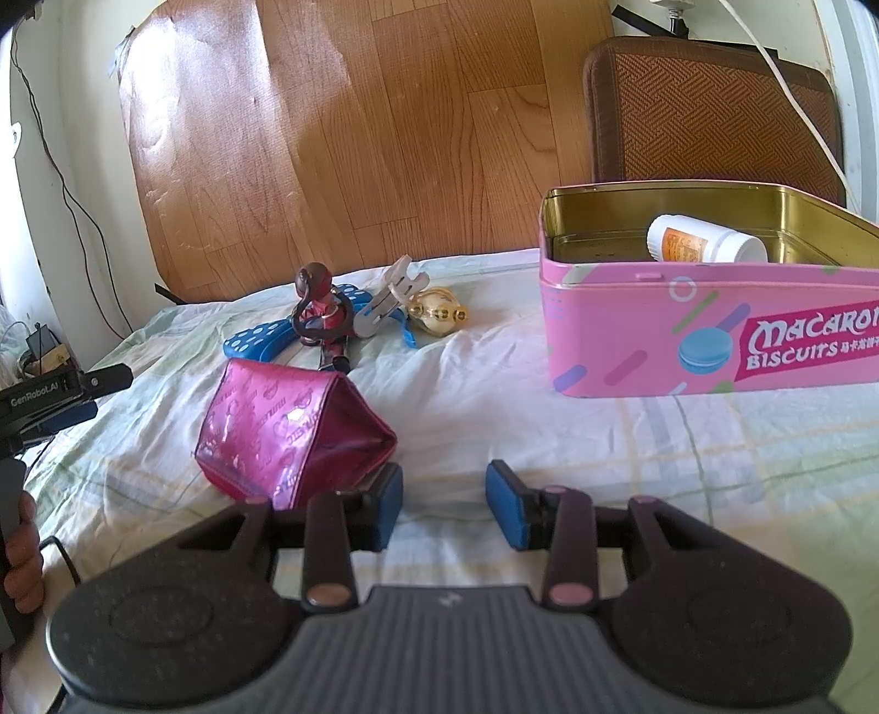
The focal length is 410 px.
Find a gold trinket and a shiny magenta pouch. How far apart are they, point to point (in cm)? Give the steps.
Gold trinket: at (436, 313), depth ≈ 29.3 cm
Shiny magenta pouch: at (290, 433), depth ≈ 16.0 cm
Gap across the image ≈ 9.0 cm
Depth gap = 29.3 - 16.0 = 13.3 cm
Distance = sqrt(gap across the image^2 + depth gap^2) = sqrt(9.0^2 + 13.3^2) = 16.1 cm
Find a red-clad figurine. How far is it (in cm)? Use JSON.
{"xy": [321, 307], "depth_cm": 30.1}
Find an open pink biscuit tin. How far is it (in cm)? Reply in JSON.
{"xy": [708, 335], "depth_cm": 16.4}
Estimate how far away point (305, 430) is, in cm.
15.7
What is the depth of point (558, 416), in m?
0.193
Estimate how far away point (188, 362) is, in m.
0.377
